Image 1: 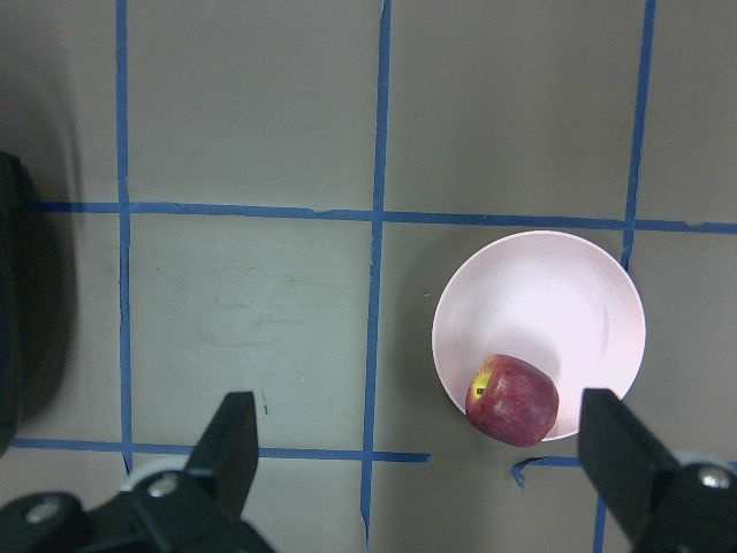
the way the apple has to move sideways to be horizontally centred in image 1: left.
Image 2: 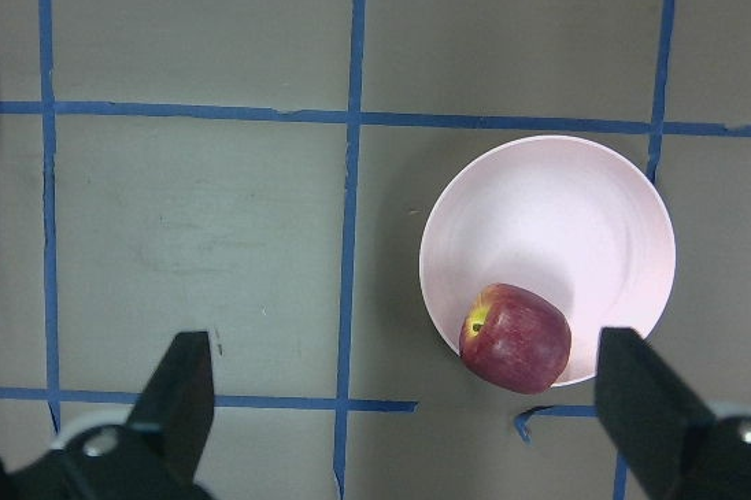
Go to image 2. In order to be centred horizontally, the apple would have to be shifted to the left.
